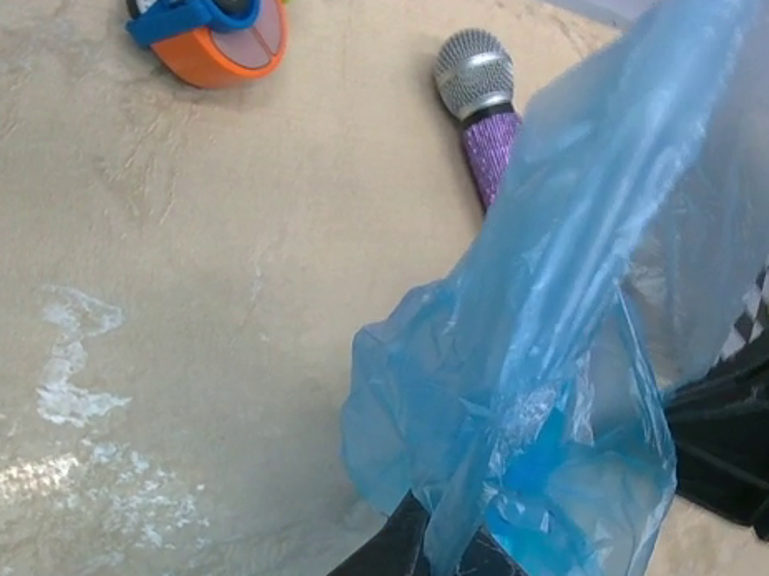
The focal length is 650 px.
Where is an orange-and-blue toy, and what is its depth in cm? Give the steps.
Position in the image: (215, 29)
Opposite edges: (128, 33), (286, 33)
Size in the image = 286 − 128 = 158 px
Physical size ≈ 7.2 cm
Depth = focal length × physical size / size in the image = 650 × 7.2 / 158 = 29.6 cm
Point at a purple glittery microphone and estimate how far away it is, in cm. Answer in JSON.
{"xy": [474, 65], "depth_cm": 39.9}
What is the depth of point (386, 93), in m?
0.404
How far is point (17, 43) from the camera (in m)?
0.277
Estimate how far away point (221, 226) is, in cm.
31.9
